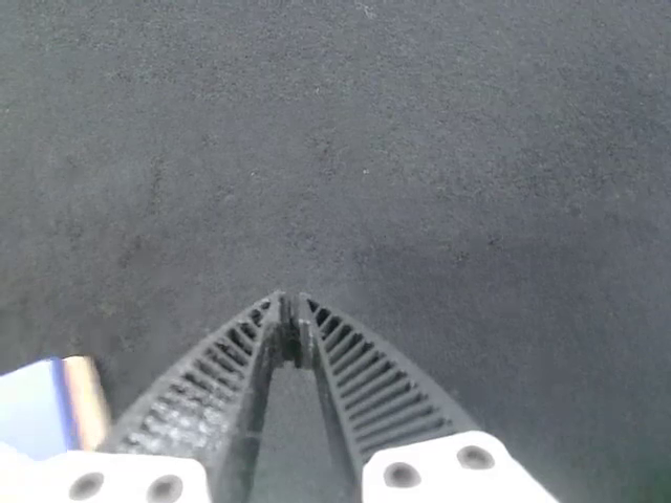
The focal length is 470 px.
camera range to the spot at (x=664, y=406) (m)	0.166
farther of the spot at (x=636, y=301) and the spot at (x=68, y=39)	spot at (x=68, y=39)
the spot at (x=26, y=385) distance from lens (m)	0.183
the spot at (x=19, y=234) depth value (m)	0.213
the spot at (x=115, y=432) camera depth (m)	0.083
